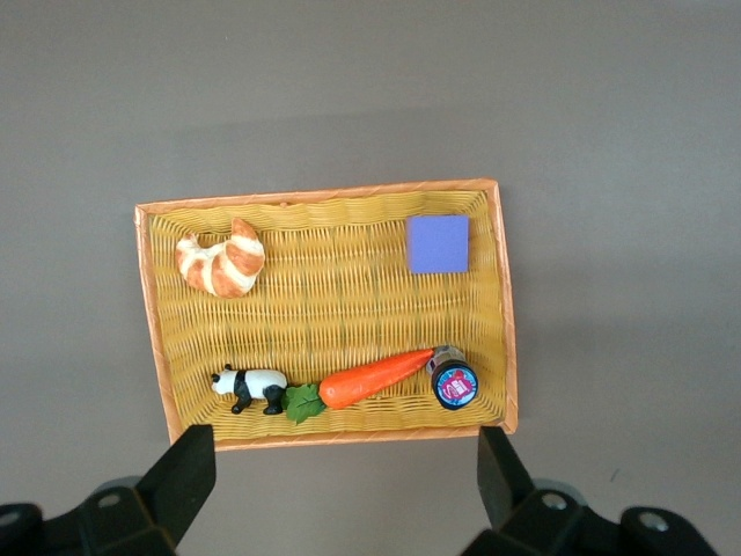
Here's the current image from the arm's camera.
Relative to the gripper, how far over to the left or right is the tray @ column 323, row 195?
Left by 4.4 centimetres.
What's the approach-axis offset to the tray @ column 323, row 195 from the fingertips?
Around 32.4 centimetres.
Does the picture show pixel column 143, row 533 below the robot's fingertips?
Yes.
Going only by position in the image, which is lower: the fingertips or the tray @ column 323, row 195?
The fingertips.
